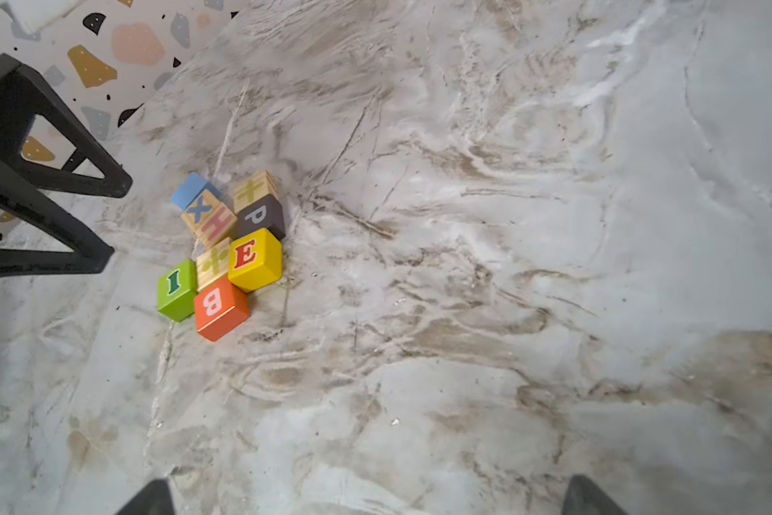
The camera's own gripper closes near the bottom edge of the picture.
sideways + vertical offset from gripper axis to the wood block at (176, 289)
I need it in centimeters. It's 13.3 cm left and 6.7 cm down.
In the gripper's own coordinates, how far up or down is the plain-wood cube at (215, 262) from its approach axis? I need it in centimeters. You'd move 5.4 cm down.
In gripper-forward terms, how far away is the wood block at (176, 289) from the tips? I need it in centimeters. 19.1 cm forward.
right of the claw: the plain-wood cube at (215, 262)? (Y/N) N
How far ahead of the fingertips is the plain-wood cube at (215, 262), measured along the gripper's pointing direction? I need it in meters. The plain-wood cube at (215, 262): 0.202 m.
